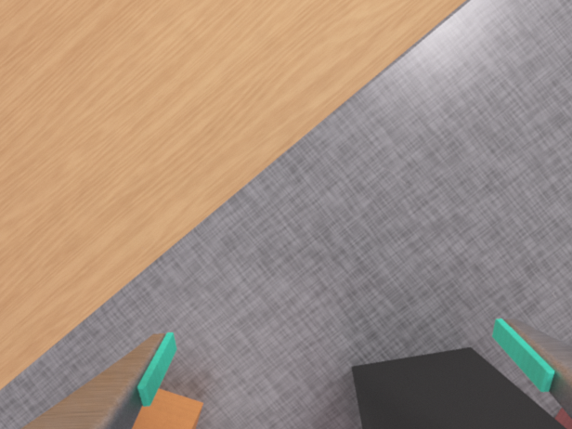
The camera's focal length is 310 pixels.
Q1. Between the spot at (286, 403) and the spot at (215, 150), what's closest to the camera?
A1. The spot at (286, 403).

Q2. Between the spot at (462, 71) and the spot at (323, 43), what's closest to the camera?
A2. The spot at (462, 71).

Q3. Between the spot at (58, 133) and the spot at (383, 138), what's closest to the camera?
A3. The spot at (383, 138).

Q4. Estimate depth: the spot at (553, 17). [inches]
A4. Around 6.8 inches.

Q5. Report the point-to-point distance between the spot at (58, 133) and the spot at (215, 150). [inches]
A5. Around 19.3 inches.

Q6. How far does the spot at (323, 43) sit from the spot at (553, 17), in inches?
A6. Around 33.7 inches.

